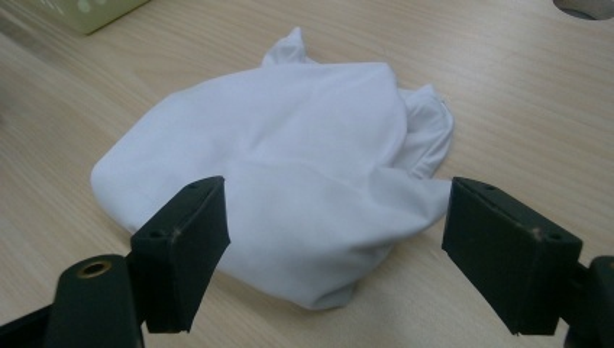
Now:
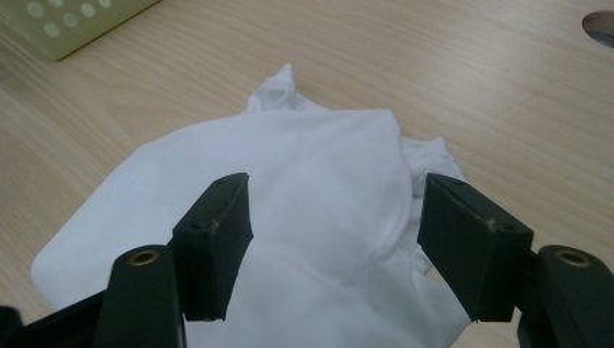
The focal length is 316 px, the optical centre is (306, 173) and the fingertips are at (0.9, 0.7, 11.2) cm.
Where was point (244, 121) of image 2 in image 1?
[259, 74]
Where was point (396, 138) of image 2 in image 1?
[391, 83]
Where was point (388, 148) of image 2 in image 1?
[385, 93]
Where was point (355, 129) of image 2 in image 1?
[356, 78]
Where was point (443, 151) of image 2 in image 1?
[432, 93]
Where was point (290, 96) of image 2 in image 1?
[300, 52]
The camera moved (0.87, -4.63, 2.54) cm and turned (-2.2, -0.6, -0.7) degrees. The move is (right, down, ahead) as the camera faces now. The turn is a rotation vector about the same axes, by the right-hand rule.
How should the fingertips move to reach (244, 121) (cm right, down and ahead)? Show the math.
Match in image 1: (259, 74)
Lens distortion: small
Corrected for the turn = (259, 74) rotated by (2.2, 0.6, 0.7) degrees = (263, 60)
Shift in y = 60 - 121 = -61 px
Pixels from centre = 60 - 173 = -113 px
Depth = (focal length × move down - pixels from centre × move ahead) / shift = (316 × (-4.63) - (-113) × 2.54) / (-61) = (-1463.08 - (-287.02)) / (-61) = -1176.06 / (-61) = 19.3 cm
Right of the camera = (x - centre x) × depth / focal length = (244 - 306) × 19.3 / 316 = -3.8 cm
Down from the camera = (y - centre y) × depth / focal length = (121 - 173) × 19.3 / 316 = -3.2 cm
Offset = (right, down, depth) - fingertips = (-3.8, -3.2, 19.3) - (0.9, 0.7, 11.2) = (-4.7, -3.9, 8.1) cm
Is that point where the fingertips would close? no
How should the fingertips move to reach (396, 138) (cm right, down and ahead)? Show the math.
Match in image 1: (391, 83)
Lens distortion: small
Corrected for the turn = (391, 83) rotated by (2.2, 0.6, 0.7) degrees = (397, 71)
Shift in y = 71 - 138 = -67 px
Pixels from centre = 71 - 173 = -102 px
Depth = (focal length × move down - pixels from centre × move ahead) / shift = (316 × (-4.63) - (-102) × 2.54) / (-67) = (-1463.08 - (-259.08)) / (-67) = -1204 / (-67) = 18.0 cm
Right of the camera = (x - centre x) × depth / focal length = (396 - 306) × 18.0 / 316 = 5.1 cm
Down from the camera = (y - centre y) × depth / focal length = (138 - 173) × 18.0 / 316 = -2.0 cm
Offset = (right, down, depth) - fingertips = (5.1, -2.0, 18.0) - (0.9, 0.7, 11.2) = (4.2, -2.7, 6.8) cm
Is that point where the fingertips would close? no
